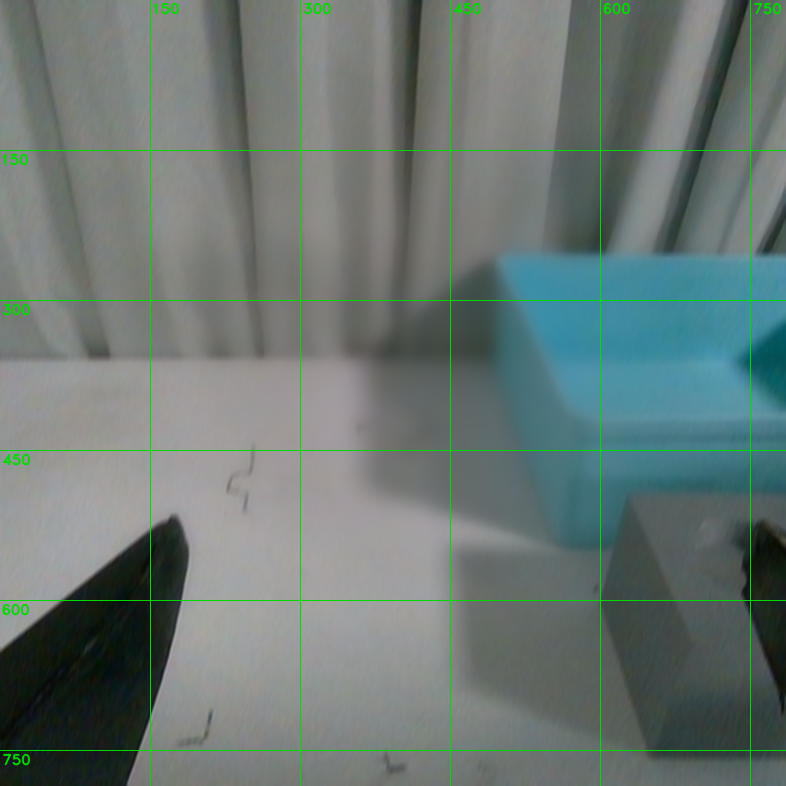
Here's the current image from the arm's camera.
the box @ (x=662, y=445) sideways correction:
Right: 141 mm
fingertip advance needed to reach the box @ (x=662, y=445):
228 mm
